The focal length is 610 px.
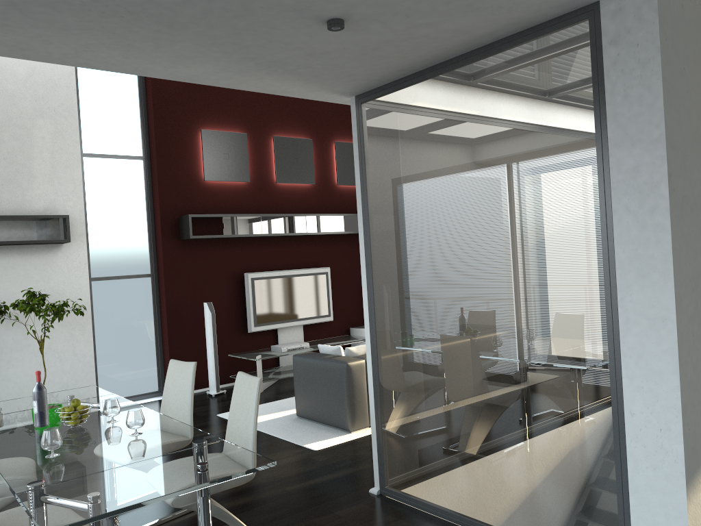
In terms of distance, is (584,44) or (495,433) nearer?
(584,44)

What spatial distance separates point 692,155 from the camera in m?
2.71

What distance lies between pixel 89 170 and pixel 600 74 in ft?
20.6

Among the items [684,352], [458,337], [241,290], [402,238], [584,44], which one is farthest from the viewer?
[241,290]

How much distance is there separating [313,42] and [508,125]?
1091mm

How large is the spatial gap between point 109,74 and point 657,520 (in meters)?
7.37

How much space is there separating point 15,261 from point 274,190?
3.46 m

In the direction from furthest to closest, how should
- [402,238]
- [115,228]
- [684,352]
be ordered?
1. [115,228]
2. [402,238]
3. [684,352]

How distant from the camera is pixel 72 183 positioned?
23.0 ft

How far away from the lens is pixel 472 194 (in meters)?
3.37

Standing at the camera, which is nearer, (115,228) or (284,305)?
(115,228)

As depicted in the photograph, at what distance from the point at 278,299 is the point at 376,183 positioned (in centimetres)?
475

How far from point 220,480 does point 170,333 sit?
5.46 meters

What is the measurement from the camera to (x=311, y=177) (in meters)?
9.06

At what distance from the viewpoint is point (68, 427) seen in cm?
352

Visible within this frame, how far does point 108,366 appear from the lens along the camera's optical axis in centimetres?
740

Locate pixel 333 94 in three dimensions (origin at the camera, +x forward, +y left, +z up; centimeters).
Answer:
(402, 12, 112)

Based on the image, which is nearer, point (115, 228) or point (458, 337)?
point (458, 337)

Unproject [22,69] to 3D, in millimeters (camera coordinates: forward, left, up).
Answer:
(6724, 3635, 2142)

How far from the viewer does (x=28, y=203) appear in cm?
671

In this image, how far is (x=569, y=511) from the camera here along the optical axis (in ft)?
9.86

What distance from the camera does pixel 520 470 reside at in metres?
3.22

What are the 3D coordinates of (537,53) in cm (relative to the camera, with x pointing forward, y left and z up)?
(301, -92, 104)
